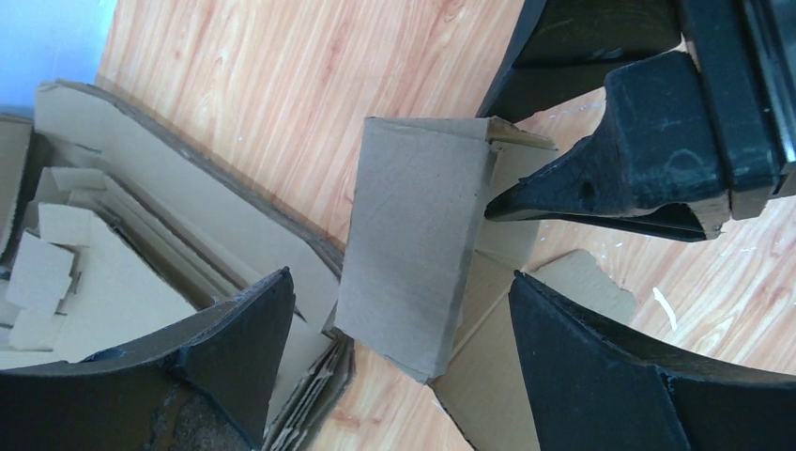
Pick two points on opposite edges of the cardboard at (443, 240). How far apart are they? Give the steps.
Actual size ~ 9.8 cm
Opposite edges: (420, 380), (464, 119)
Size in the image = sqrt((464 - 420)**2 + (380 - 119)**2) = 265 px
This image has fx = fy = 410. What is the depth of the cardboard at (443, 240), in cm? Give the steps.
Distance from the camera = focal length * actual size / size in the image = 410 * 9.8 / 265 = 15.2 cm
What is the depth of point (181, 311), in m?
0.35
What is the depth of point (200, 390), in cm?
7.9
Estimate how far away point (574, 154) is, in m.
0.11
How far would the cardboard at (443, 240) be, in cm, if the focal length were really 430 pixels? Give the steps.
Distance from the camera = focal length * actual size / size in the image = 430 * 9.8 / 265 = 15.9 cm
